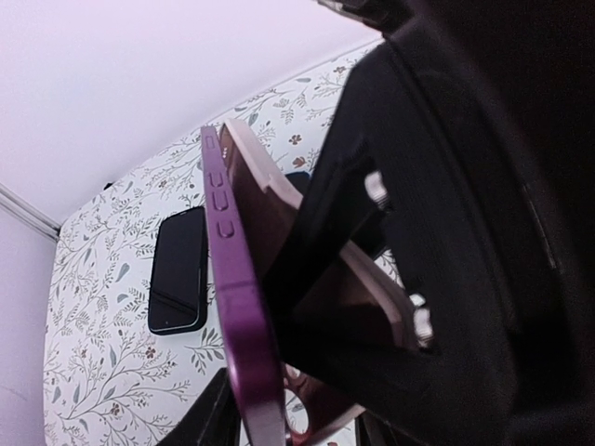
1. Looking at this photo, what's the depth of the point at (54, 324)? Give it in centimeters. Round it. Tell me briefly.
It's roughly 40 cm from the lens.
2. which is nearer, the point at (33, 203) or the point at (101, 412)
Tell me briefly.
Going with the point at (101, 412).
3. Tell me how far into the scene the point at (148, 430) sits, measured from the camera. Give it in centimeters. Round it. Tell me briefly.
The point at (148, 430) sits about 26 cm away.
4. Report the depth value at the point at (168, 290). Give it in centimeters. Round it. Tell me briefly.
It's 32 cm away.
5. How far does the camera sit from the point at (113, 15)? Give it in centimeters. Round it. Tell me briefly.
That's 33 cm.
